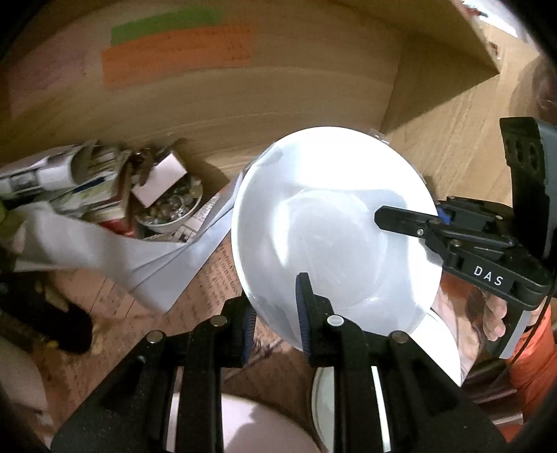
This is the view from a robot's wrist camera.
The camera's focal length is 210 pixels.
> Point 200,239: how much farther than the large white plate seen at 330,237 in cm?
11.3 cm
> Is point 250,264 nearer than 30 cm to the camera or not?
Yep
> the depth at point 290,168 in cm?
13.9 cm
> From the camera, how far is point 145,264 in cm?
22.6 cm
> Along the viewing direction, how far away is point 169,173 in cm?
23.4 cm
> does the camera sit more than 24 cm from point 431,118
Yep
